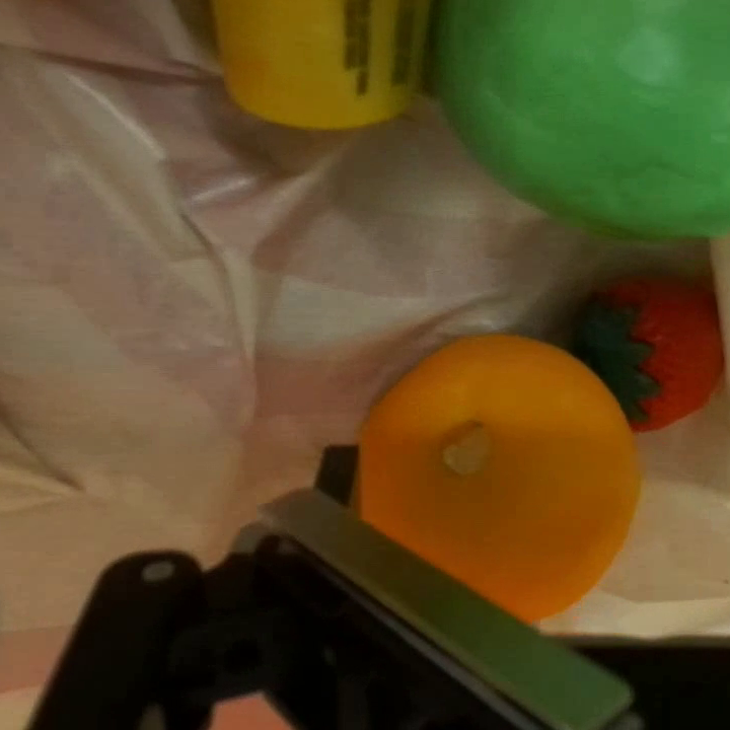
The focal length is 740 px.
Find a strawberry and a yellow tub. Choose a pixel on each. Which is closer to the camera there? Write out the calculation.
Strawberry: at (677, 349), depth: about 19.4 cm
Yellow tub: at (322, 61), depth: about 11.9 cm
Compare the depths: 11.9 < 19.4
Closer: yellow tub
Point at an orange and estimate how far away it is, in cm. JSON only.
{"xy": [500, 487], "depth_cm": 17.9}
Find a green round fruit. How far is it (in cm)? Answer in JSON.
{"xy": [662, 101], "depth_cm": 11.3}
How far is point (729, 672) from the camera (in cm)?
8.9
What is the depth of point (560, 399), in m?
0.18
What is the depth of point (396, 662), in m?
0.09
